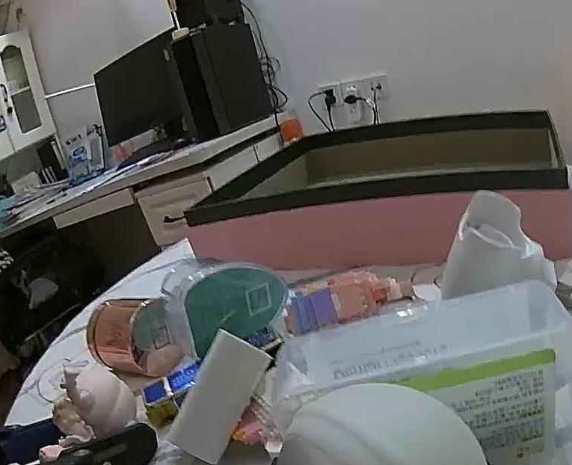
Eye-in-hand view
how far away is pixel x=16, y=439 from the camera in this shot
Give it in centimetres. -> The depth is 18.4 cm.
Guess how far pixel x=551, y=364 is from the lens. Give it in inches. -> Depth: 4.1 in.
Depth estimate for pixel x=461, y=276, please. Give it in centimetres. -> Roughly 20.3 cm.
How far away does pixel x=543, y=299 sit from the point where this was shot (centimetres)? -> The depth is 11.6 cm.
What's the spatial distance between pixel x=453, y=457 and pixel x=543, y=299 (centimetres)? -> Close to 6.5 cm.
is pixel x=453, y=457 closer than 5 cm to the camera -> No.
